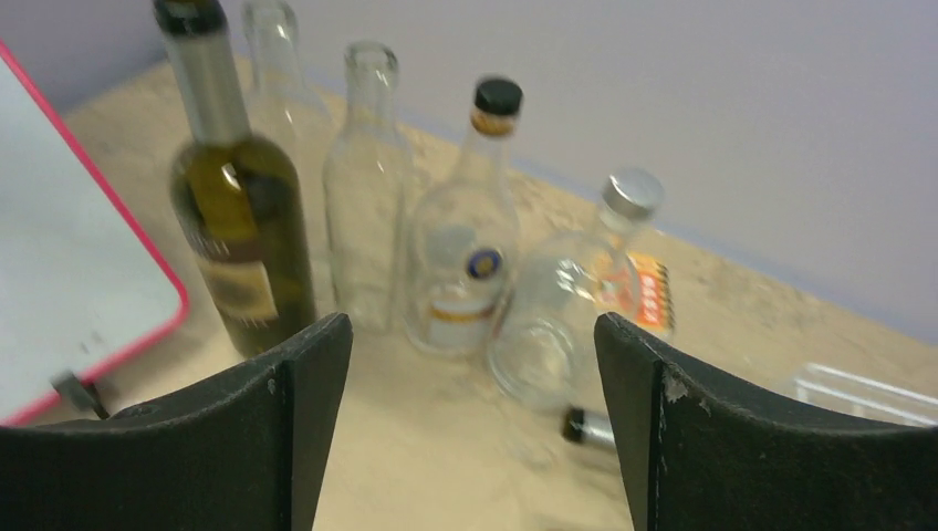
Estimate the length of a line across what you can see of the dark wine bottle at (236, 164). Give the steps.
Real size: about 6.5 cm
Edges: (171, 192), (279, 147)
Size in pixels = sqrt((279 - 171)^2 + (192 - 147)^2) = 117 px
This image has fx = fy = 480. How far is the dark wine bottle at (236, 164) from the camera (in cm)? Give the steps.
Depth = focal length * real size / size in pixels = 480 * 6.5 / 117 = 26.7 cm
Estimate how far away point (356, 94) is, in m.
0.281
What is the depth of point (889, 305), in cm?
57.2
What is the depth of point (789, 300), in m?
0.581
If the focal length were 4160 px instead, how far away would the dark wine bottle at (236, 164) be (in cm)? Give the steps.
Depth = focal length * real size / size in pixels = 4160 * 6.5 / 117 = 231.1 cm
